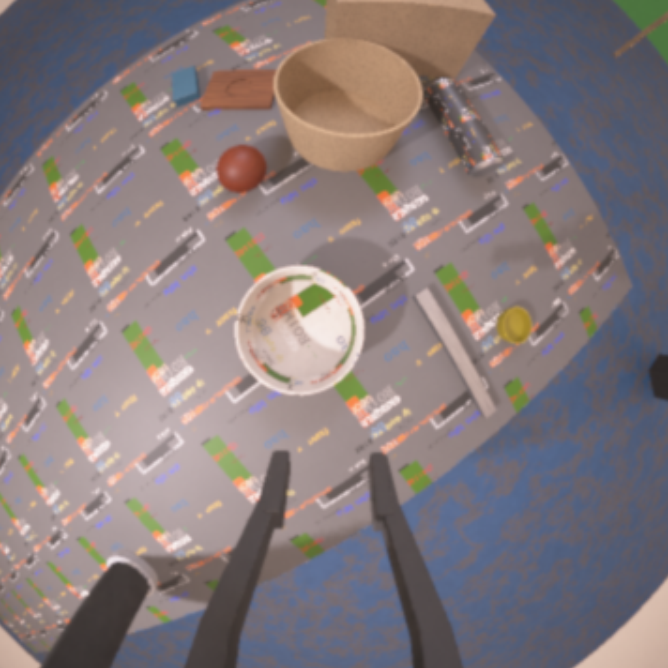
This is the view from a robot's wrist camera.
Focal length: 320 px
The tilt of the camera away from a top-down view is 4 deg.
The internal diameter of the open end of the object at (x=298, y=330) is 113 millimetres.
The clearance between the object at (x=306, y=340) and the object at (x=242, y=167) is 108 millimetres.
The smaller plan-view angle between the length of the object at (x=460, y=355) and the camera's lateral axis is 56 deg.
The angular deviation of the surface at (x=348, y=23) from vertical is 0 deg.
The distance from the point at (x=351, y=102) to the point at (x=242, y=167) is 182 millimetres.
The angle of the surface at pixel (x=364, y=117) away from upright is 90 deg.
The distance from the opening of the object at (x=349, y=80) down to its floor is 89 millimetres.
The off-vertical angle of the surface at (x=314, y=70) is 6 deg.
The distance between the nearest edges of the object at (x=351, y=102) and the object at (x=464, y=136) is 49 millimetres.
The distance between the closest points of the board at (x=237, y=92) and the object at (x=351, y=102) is 28 millimetres.
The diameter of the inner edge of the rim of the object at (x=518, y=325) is 42 millimetres.
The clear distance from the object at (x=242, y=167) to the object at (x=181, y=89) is 132 millimetres.
